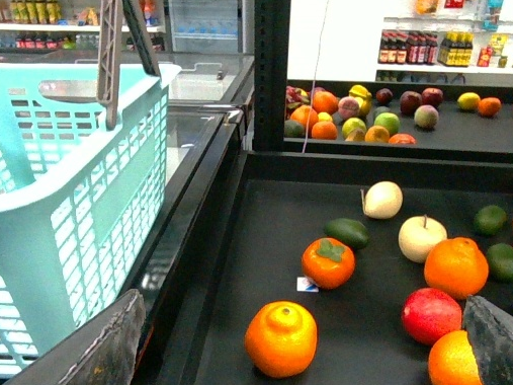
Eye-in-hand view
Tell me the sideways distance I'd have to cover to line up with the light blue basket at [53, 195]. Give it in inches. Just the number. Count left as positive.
5.4
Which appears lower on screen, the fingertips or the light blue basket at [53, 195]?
the fingertips
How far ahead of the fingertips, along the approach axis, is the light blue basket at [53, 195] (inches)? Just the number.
5.4
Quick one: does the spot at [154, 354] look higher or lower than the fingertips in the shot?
lower
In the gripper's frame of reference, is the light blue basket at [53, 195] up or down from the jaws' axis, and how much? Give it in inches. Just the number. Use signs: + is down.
1.4
